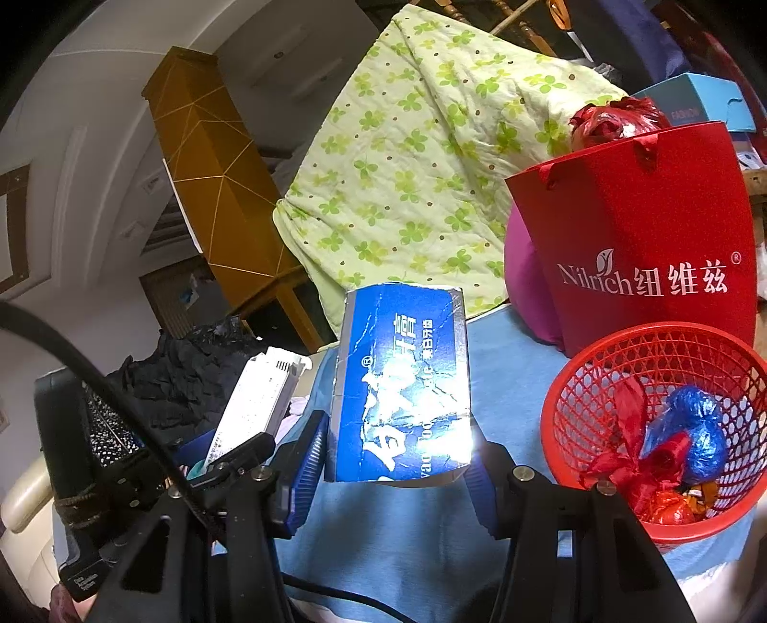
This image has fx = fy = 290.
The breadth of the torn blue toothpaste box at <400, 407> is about 2.1 inches.
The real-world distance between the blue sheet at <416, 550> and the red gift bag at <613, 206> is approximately 17.1 inches.
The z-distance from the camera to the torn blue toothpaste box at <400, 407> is 4.2 inches.
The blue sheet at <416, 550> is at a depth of 11.0 inches.
